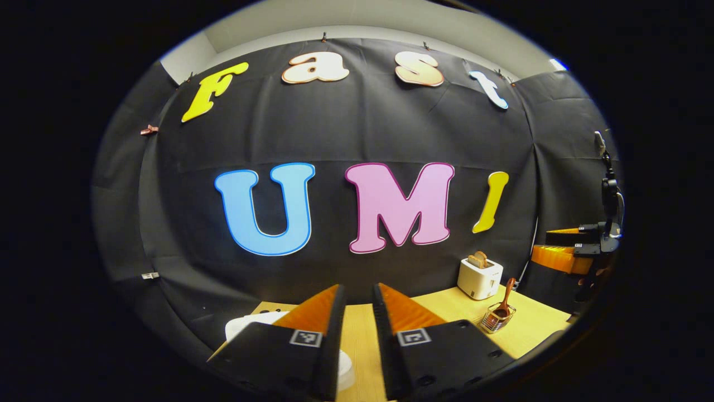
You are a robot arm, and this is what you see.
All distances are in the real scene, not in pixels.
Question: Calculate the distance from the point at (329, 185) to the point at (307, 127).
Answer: I get 21.6 centimeters.

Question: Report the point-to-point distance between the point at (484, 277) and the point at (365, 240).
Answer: It's about 48.5 centimeters.

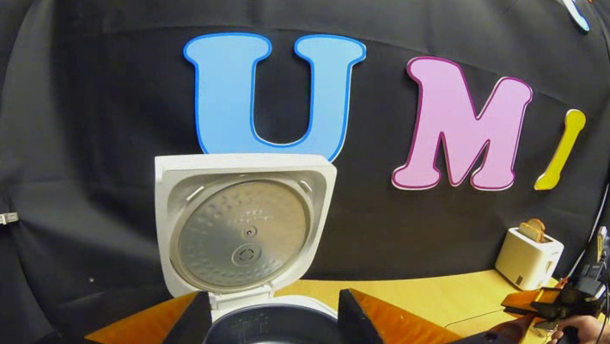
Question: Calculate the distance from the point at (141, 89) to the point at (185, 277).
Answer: I get 42.4 centimeters.

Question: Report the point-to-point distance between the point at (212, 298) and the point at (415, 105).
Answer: It's about 53.4 centimeters.

